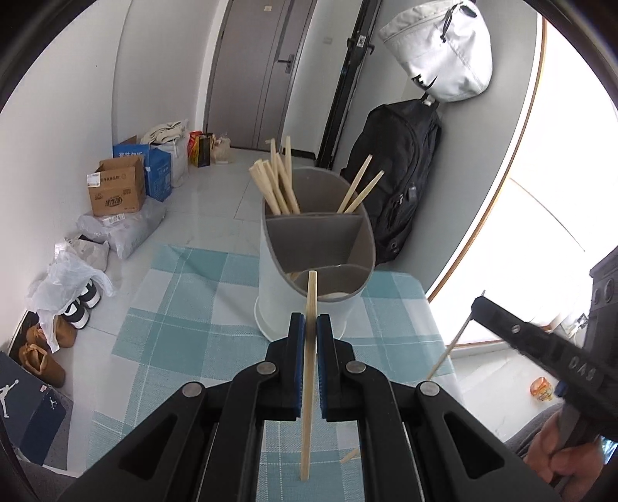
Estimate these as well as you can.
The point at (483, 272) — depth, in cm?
43.3 cm.
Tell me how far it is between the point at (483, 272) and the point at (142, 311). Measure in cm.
63.4 cm.
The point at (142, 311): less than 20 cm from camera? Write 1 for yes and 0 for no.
0
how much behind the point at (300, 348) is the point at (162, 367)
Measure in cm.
11.1 cm.
